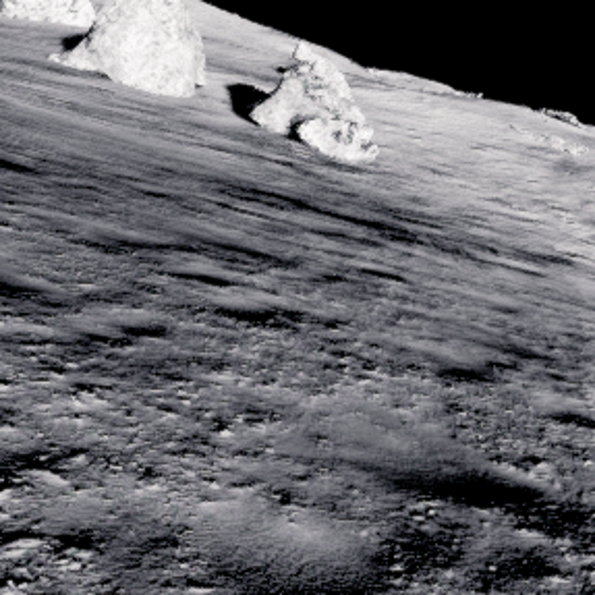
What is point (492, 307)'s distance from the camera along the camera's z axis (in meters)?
10.3

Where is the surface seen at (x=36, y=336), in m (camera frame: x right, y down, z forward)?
(-1.67, 0.23, 4.92)

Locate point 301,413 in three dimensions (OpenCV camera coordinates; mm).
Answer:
(69, 789, 4773)

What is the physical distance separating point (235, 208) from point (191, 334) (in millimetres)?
7237

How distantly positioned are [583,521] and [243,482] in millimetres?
2202

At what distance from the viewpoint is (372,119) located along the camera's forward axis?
3751cm

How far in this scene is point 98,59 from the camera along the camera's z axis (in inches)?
1135

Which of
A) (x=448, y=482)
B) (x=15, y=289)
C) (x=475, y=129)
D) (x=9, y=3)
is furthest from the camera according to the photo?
(x=9, y=3)

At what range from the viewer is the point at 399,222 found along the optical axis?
17206 mm

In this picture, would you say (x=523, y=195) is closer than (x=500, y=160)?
Yes

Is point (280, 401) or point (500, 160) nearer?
point (280, 401)

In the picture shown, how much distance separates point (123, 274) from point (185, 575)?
4.34 m

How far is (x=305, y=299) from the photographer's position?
7.81 meters

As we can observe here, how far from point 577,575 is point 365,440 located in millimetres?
1592

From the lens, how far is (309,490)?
381cm

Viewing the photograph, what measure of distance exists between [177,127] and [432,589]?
2087 cm

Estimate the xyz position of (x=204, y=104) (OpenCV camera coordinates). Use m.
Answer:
(-3.78, -8.38, 29.37)

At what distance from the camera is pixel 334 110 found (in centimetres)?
2643

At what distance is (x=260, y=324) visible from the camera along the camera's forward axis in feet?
21.4

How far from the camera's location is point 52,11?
4822 centimetres

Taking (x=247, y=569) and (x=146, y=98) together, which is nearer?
(x=247, y=569)

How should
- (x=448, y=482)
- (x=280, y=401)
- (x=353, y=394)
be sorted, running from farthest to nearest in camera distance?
(x=353, y=394) → (x=280, y=401) → (x=448, y=482)

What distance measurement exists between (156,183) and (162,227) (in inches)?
144
